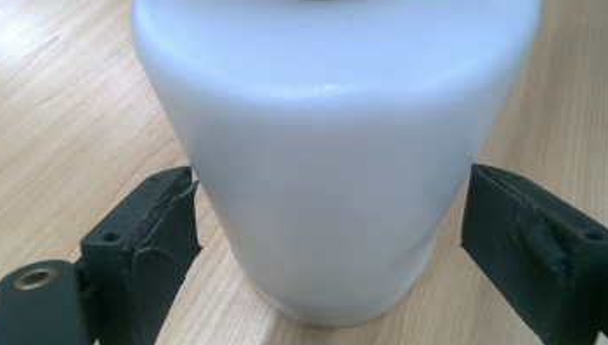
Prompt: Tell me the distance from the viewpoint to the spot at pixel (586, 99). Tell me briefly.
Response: I'd estimate 215 millimetres.

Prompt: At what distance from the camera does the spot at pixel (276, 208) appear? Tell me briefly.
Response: Somewhere near 91 millimetres.

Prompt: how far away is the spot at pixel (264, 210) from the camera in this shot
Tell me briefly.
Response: I'd say 94 millimetres.

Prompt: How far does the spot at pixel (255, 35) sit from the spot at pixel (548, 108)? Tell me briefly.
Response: Best guess: 210 millimetres.

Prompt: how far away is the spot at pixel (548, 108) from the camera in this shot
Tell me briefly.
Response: It's 213 millimetres away.

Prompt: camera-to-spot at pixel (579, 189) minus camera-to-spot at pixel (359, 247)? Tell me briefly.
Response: by 79 millimetres

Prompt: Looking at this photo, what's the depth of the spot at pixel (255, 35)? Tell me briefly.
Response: Close to 61 millimetres.

